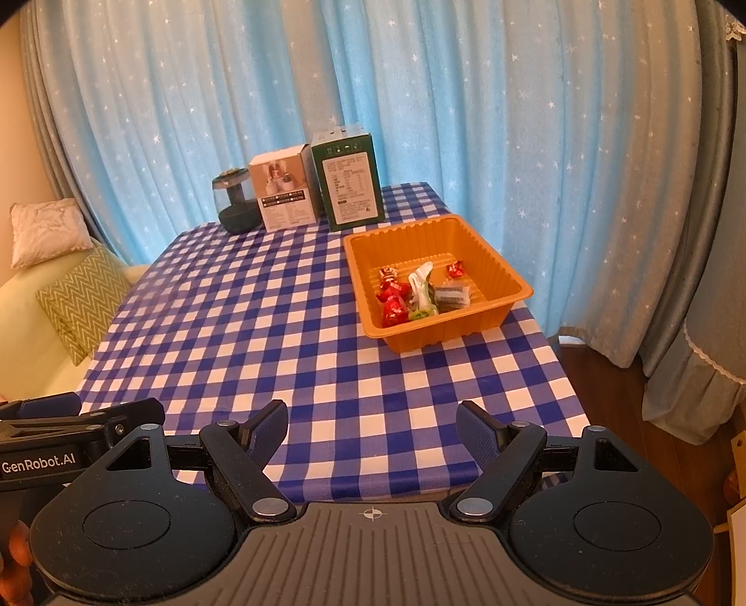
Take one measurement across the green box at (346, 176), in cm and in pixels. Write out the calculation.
Real size ≈ 12.2 cm
Edge pixels: (318, 182), (377, 171)
Size in pixels = √((377 − 318)² + (182 − 171)²) = 60 px
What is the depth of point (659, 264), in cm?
85.8
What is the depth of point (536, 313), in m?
1.166
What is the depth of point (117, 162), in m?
1.066
